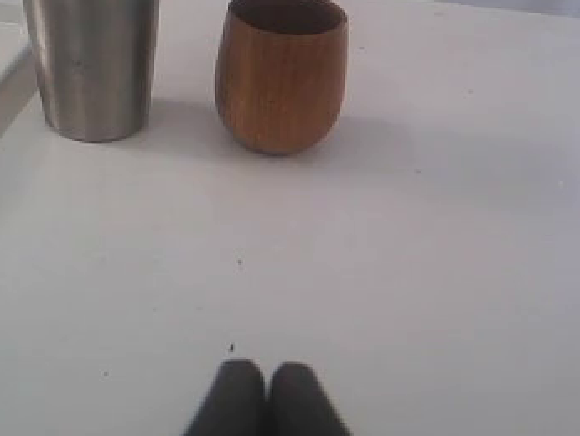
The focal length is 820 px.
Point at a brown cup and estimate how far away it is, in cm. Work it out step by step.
Location: (280, 67)
Edge pixels: (217, 72), (346, 72)
Size in the image = 346 − 217 = 129 px
True size ≈ 7.4 cm
Distance from the camera = focal length × true size / size in the image = 820 × 7.4 / 129 = 47.0 cm
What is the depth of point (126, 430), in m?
0.317
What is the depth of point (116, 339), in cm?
35.7
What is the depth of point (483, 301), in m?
0.398
